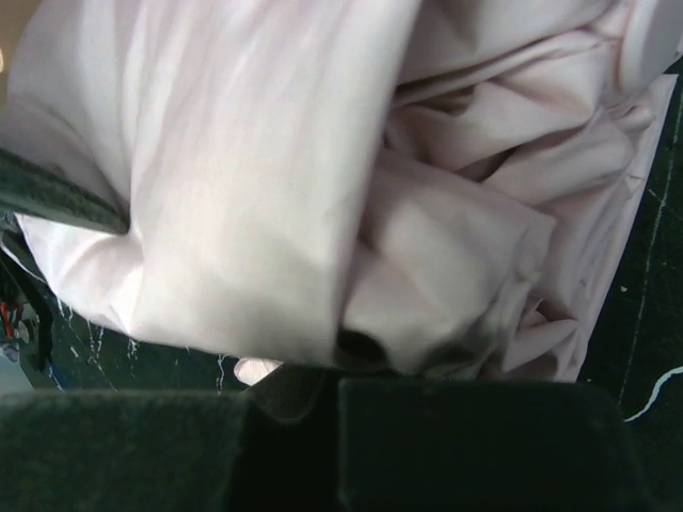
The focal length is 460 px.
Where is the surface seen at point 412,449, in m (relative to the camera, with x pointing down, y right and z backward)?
(0.013, 0.005, -0.031)

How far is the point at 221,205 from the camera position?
0.066m

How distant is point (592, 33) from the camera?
0.246 feet

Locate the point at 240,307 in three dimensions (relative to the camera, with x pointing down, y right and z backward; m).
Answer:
(0.007, -0.014, -0.066)

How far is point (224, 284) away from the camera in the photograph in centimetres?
6.7

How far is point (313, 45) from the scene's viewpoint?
0.057m

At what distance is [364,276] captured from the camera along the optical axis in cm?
6.5

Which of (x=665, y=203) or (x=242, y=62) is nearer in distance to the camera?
(x=242, y=62)

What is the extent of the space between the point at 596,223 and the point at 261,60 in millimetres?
71

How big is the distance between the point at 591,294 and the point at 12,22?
0.248 m

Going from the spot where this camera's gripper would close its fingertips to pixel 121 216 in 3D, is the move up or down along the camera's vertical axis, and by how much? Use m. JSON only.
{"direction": "up", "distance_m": 0.027}

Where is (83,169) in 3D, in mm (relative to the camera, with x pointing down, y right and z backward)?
(-17, -50, -93)

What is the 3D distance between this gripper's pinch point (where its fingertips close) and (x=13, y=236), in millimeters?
360

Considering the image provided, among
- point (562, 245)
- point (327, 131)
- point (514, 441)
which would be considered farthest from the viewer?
point (562, 245)

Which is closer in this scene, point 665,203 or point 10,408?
point 10,408

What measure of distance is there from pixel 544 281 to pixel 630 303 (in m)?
0.031

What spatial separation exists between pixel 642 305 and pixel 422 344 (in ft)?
0.219

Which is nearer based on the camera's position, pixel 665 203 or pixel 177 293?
pixel 177 293

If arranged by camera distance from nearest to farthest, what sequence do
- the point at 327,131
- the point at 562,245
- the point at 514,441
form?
the point at 514,441, the point at 327,131, the point at 562,245

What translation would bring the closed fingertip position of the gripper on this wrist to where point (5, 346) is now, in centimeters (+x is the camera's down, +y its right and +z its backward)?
(6.6, -31.9, -30.7)

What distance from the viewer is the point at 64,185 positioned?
0.084 m

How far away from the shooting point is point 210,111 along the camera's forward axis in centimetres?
6.7

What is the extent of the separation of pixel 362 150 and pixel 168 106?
0.118 feet

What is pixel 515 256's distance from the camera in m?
0.074

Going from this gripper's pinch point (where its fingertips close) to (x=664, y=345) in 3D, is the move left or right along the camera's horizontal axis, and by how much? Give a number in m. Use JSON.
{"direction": "right", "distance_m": 0.070}

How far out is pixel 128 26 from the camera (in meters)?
0.080

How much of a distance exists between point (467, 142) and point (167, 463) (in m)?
0.064
